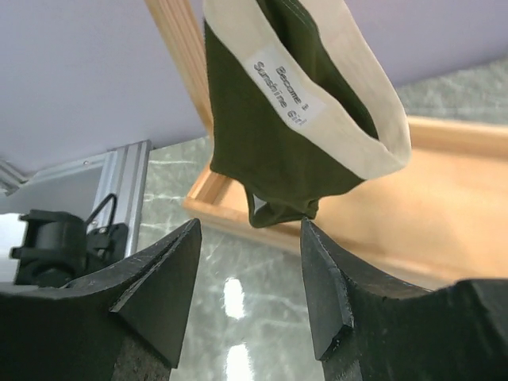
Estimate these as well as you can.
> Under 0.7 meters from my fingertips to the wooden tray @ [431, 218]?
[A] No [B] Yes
B
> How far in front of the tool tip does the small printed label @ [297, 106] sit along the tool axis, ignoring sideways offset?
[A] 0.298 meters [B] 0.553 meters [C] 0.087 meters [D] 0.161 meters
C
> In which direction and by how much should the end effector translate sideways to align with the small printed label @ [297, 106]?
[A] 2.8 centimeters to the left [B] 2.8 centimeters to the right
B
